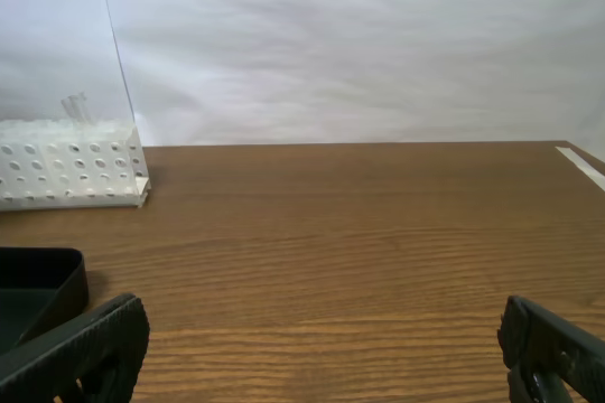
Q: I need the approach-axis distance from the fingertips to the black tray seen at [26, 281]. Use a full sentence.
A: The remaining forward travel before the fingers are even with the black tray seen at [26, 281] is 6.9 in.
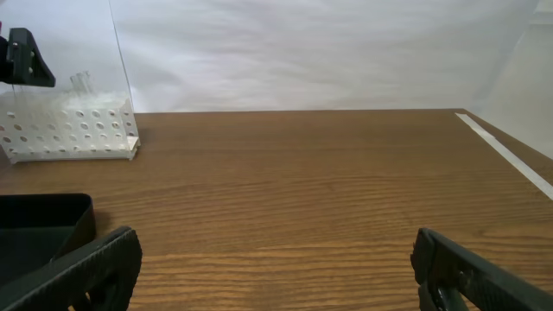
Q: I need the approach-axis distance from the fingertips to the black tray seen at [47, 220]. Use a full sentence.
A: The remaining forward travel before the fingers are even with the black tray seen at [47, 220] is 6.8 in.
